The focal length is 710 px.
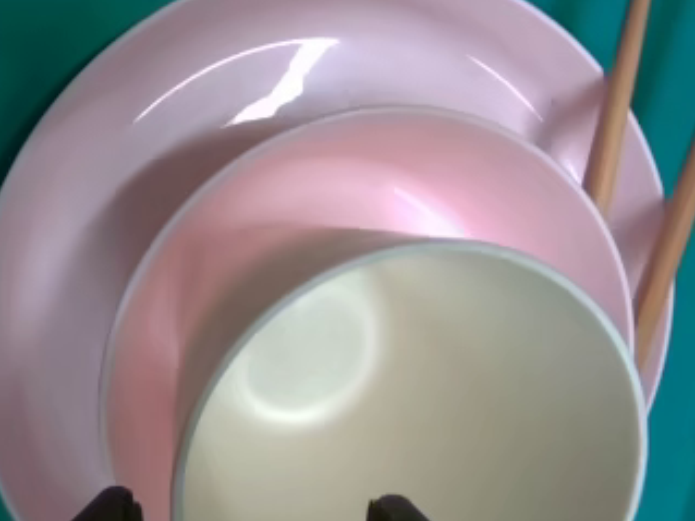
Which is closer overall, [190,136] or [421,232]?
[190,136]

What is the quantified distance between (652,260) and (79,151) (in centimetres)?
14.9

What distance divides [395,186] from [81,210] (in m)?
0.078

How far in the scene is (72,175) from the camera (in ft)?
0.503

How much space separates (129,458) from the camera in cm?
13.7

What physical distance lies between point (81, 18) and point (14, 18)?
1.5cm

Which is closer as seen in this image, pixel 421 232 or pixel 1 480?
pixel 1 480

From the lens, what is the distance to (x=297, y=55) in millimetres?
172

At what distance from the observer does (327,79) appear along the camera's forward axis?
0.584 ft

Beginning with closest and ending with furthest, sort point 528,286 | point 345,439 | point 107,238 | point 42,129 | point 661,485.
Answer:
point 528,286 < point 42,129 < point 107,238 < point 345,439 < point 661,485

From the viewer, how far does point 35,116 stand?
0.163 meters

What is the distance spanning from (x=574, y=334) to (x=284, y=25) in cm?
9.5

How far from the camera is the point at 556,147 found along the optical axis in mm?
198

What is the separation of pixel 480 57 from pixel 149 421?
118 mm

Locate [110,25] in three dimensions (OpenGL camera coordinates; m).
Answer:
(-0.057, 0.057, -0.165)

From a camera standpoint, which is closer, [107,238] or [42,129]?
[42,129]

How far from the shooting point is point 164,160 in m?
0.167

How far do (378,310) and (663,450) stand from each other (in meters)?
0.122

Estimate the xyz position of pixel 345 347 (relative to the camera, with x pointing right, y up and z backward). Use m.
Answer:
(-0.001, -0.024, -0.197)

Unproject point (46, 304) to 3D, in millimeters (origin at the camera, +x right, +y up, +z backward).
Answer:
(-71, -10, -159)

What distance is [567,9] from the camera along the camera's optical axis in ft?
0.674

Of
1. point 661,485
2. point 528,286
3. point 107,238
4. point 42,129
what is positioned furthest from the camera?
point 661,485

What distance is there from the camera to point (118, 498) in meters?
0.085
